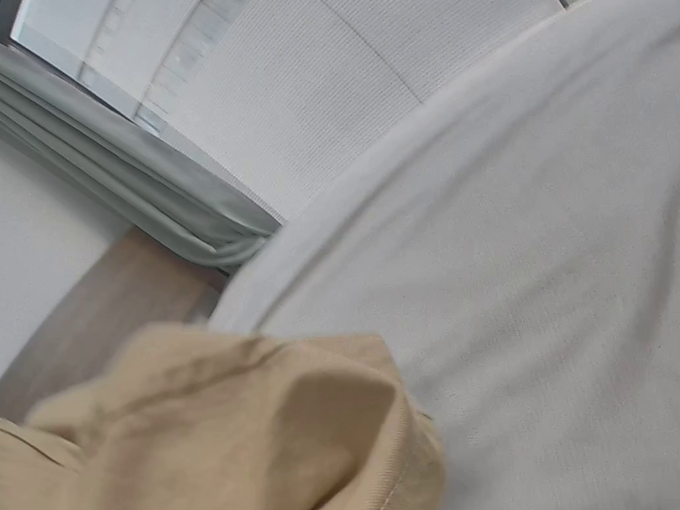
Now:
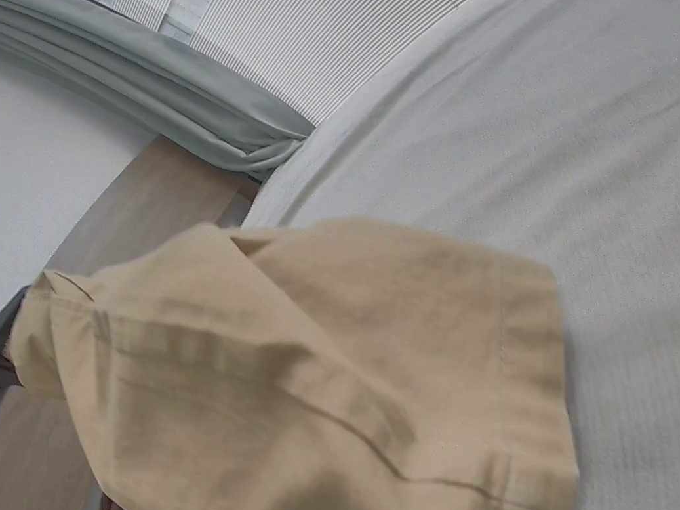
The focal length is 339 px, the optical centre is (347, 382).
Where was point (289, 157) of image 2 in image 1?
[255, 254]
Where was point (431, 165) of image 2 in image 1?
[382, 319]
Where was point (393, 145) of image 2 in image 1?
[349, 281]
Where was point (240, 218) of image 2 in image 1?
[208, 313]
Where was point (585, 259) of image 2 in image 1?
[497, 457]
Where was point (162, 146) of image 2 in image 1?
[136, 236]
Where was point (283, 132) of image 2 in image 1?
[250, 229]
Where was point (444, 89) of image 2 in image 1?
[396, 226]
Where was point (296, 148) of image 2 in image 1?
[262, 246]
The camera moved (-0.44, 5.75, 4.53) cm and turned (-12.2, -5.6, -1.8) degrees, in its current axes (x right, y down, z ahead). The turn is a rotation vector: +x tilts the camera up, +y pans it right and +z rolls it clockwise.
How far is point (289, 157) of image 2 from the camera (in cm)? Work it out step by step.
Match in image 1: (255, 254)
Lens distortion: too large to triangulate
Estimated depth ≈ 108.8 cm
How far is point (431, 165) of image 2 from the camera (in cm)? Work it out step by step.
Match in image 1: (382, 319)
Lens distortion: too large to triangulate
Estimated depth ≈ 25.0 cm
